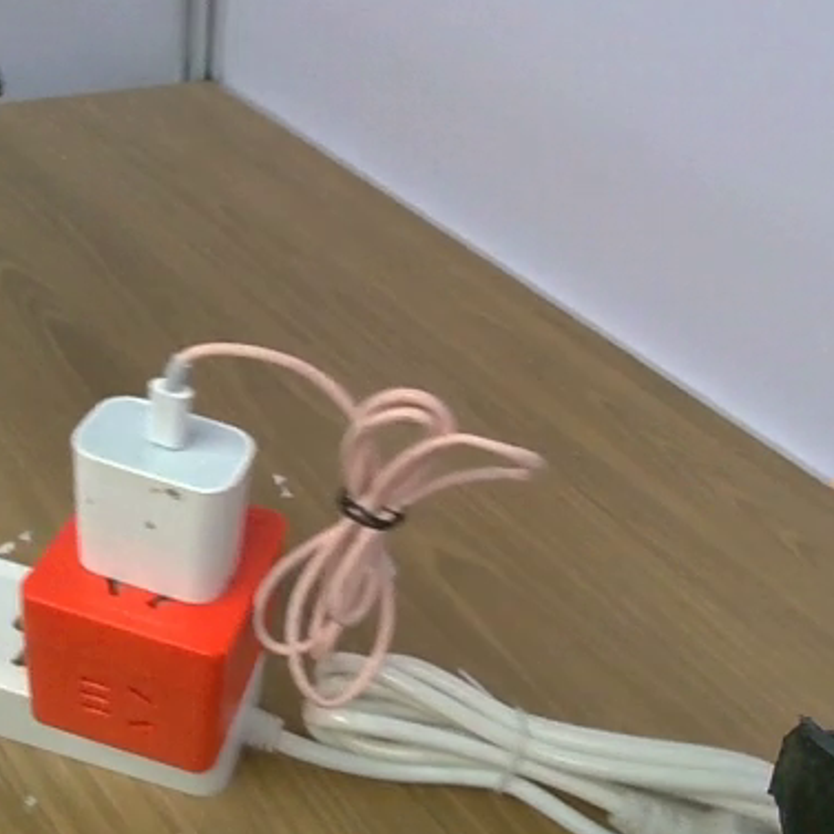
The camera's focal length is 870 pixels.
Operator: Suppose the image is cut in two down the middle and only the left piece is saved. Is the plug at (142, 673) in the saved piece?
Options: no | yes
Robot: yes
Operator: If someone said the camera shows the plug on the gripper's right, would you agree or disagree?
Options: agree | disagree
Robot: disagree
